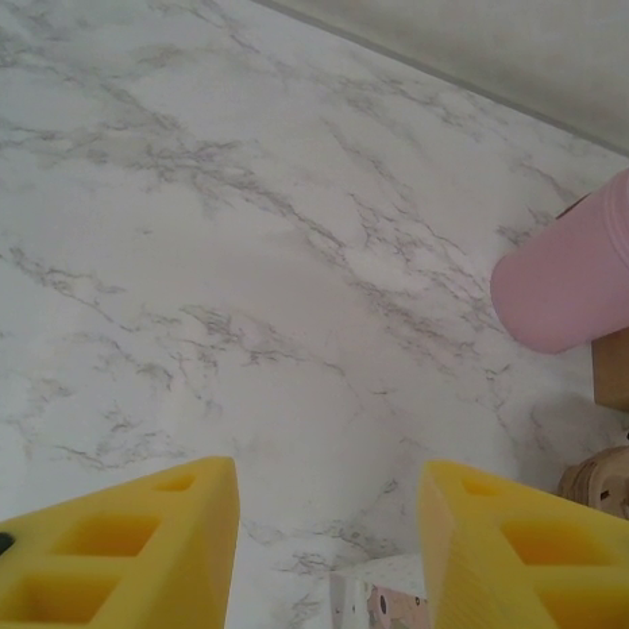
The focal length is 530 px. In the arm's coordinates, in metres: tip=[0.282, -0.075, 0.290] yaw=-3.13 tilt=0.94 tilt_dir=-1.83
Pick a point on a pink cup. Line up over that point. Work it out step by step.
Pink cup: pixel (589, 277)
Spot straight below the gripper: (183, 521)
Error right in the picture ≈ 0.265 m
Error up in the picture ≈ 0.173 m
Picture right, in the arm's axes = (cos(yaw), sin(yaw)) = (cos(-3.13), sin(-3.13)) = (-1.000, -0.012)
Picture up, in the arm's axes = (-sin(yaw), cos(yaw)) = (0.012, -1.000)
Move = error right · picture right + error up · picture up = 0.265 · (-1.000, -0.012) + 0.173 · (0.012, -1.000) = (-0.263, -0.176) m
Goal = tip + move = (0.282, -0.075) + (-0.263, -0.176) = (0.019, -0.251) m
Distance to move = √((-0.263)² + (-0.176)²) = 0.316 m
Lined up already (within 0.02 m)? 0.316 ≥ 0.02, so no
